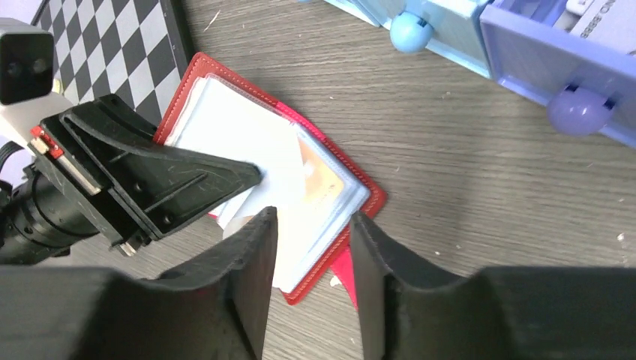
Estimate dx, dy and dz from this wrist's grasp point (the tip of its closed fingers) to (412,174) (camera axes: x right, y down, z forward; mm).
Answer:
(56, -21, 35)

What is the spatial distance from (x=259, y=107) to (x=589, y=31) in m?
0.167

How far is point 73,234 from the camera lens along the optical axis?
0.227 metres

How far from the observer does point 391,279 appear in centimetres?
7.0

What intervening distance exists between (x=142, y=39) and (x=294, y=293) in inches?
10.73

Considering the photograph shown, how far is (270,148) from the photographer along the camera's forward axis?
8.64 inches

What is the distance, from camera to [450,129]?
0.174 meters

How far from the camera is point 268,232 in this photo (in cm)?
11.7

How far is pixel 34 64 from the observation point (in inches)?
7.81

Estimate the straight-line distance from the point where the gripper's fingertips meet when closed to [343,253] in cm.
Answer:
6.6

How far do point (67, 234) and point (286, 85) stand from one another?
0.187 m

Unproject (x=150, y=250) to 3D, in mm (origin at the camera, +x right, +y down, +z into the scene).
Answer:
(-173, 71, 328)

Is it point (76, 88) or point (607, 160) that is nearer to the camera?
point (607, 160)

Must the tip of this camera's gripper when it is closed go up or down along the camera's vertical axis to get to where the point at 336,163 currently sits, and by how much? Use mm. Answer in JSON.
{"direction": "up", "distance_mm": 28}

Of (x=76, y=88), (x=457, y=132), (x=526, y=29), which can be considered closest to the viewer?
(x=526, y=29)

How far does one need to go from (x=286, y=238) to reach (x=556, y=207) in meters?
0.151

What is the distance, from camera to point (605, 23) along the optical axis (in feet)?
0.418

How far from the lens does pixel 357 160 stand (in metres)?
0.203

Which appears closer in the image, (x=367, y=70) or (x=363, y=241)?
(x=363, y=241)

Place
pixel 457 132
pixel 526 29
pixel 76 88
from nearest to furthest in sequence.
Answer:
pixel 526 29 → pixel 457 132 → pixel 76 88

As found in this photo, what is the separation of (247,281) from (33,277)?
0.055 meters

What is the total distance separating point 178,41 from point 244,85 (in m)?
0.115

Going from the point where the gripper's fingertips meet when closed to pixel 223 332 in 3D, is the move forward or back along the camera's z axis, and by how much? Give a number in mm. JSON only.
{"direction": "back", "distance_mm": 84}

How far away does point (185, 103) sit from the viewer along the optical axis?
0.206 meters

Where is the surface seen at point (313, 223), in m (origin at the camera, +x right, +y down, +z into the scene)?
(-0.004, 0.027, 0.207)

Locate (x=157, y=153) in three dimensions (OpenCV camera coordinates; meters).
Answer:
(-0.103, -0.018, 0.206)

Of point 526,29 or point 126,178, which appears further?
point 126,178
